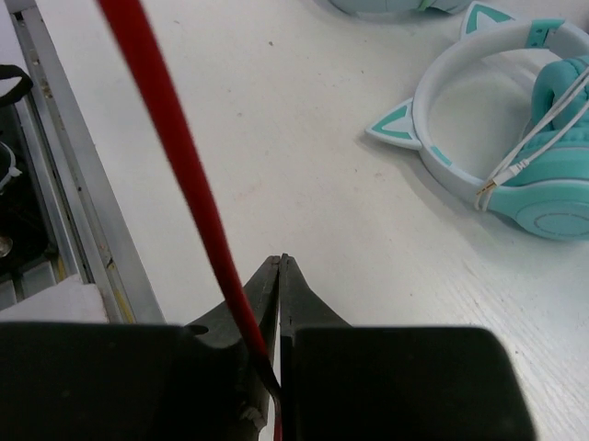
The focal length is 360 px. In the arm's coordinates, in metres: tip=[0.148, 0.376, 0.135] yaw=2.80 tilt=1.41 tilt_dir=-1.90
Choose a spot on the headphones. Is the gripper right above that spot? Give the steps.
Headphones: at (538, 186)
Where the gripper would land: (293, 334)
Gap right in the picture ≈ 0.160 m
Gap up in the picture ≈ 0.077 m
Picture right, in the arm's axes = (cos(yaw), sin(yaw)) = (cos(2.80), sin(2.80)) = (-0.942, 0.335)
Picture up, in the arm's axes = (-sin(yaw), cos(yaw)) = (-0.335, -0.942)
Move = gap right × picture right + gap up × picture up = 0.160 × (-0.942, 0.335) + 0.077 × (-0.335, -0.942) = (-0.177, -0.019) m
Target = tip + move = (0.148, 0.376) + (-0.177, -0.019) = (-0.029, 0.357) m
Distance to move = √((-0.177)² + (-0.019)²) = 0.178 m
Lined up (within 0.02 m)? 0.178 ≥ 0.02, so no
